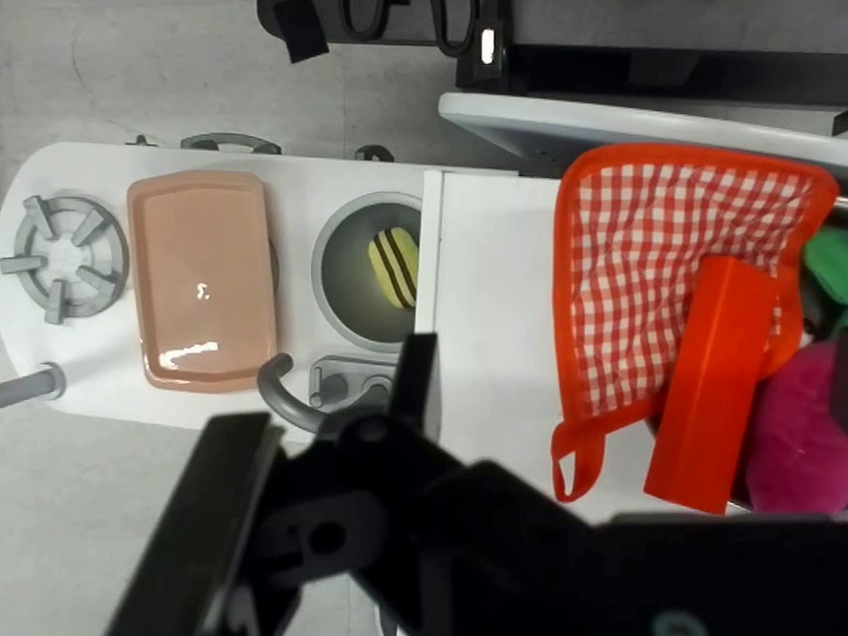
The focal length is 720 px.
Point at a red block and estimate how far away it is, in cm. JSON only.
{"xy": [712, 381], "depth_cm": 26.3}
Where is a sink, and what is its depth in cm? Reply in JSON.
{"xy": [340, 286], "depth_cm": 75.9}
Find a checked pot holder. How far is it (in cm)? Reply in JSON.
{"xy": [638, 273], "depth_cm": 27.1}
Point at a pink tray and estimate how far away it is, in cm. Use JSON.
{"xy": [205, 292], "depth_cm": 75.1}
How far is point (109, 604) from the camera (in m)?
1.366
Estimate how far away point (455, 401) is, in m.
0.349
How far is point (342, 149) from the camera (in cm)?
120.4
